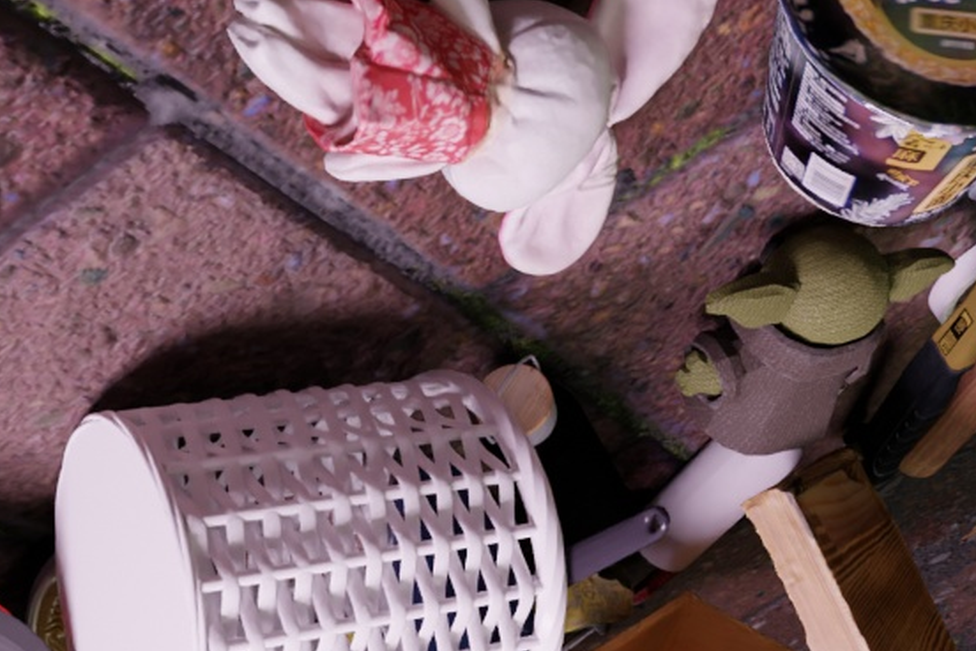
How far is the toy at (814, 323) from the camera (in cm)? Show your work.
Opposite edges: (862, 233), (712, 440)
Physical span across the view ≈ 14.7 cm
Span in pixels = √((862 − 712)² + (440 − 233)²) = 256 px
Focal length ≈ 1620 px
Depth = focal length × physical span / span in pixels = 1620 × 14.7 / 256 = 93.0 cm
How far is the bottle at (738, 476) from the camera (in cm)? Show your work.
Opposite edges: (645, 560), (831, 401)
Physical span across the view ≈ 16.6 cm
Span in pixels = √((831 − 645)² + (560 − 401)²) = 245 px
Depth = focal length × physical span / span in pixels = 1620 × 16.6 / 245 = 109.8 cm
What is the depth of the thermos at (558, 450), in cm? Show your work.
Opposite edges: (520, 359), (606, 528)
Physical span across the view ≈ 11.1 cm
Span in pixels = √((606 − 520)² + (528 − 359)²) = 190 px
Depth = focal length × physical span / span in pixels = 1620 × 11.1 / 190 = 94.6 cm
